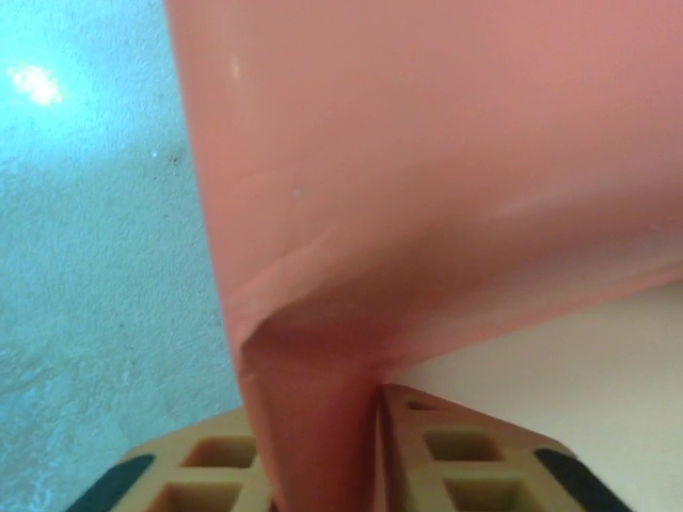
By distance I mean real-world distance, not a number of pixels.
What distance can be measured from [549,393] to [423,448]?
0.179ft

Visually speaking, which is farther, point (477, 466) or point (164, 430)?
point (164, 430)

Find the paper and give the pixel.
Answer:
(320,427)

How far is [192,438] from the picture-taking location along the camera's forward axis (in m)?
0.069

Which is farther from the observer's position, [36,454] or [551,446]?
[36,454]

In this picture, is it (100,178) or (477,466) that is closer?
(477,466)

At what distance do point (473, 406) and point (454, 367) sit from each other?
0.011m

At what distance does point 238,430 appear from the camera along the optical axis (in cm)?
7.3

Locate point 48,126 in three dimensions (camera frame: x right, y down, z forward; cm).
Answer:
(-8.7, -3.8, 12.5)

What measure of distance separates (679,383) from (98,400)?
0.149m

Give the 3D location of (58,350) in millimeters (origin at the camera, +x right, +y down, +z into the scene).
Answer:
(-77, 27, 114)

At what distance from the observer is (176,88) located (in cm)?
12.4

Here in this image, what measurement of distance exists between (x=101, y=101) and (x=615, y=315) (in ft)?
0.510

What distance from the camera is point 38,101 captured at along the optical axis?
126 mm

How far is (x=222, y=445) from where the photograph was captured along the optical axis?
0.235 ft

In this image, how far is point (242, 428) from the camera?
73 millimetres

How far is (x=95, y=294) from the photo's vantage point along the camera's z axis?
0.116 metres

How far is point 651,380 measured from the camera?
0.333 ft
